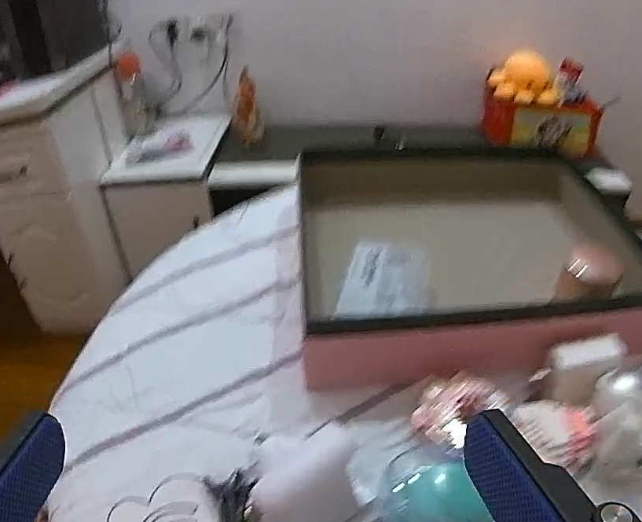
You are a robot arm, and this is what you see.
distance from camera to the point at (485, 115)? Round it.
1.4 meters
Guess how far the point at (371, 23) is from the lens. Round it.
1.3 meters
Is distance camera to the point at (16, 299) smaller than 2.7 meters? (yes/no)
yes
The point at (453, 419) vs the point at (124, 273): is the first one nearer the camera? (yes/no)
yes
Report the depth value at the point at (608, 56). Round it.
1.3 meters
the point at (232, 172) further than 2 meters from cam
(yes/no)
no
